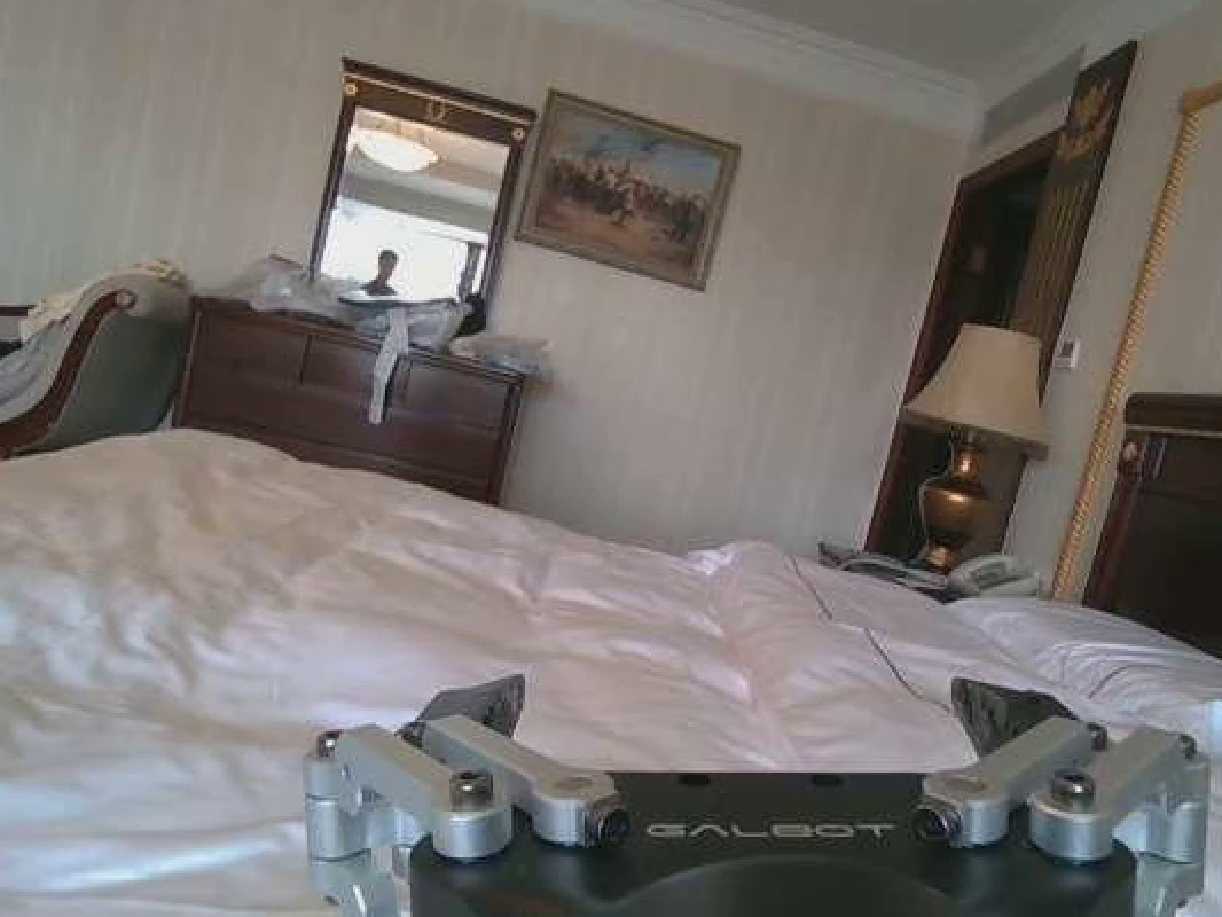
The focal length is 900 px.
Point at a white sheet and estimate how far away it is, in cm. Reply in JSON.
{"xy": [193, 601], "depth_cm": 86.8}
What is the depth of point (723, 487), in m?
3.917
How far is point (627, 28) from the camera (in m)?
3.642
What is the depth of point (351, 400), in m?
3.204
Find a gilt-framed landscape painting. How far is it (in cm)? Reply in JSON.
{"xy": [627, 189], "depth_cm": 370.5}
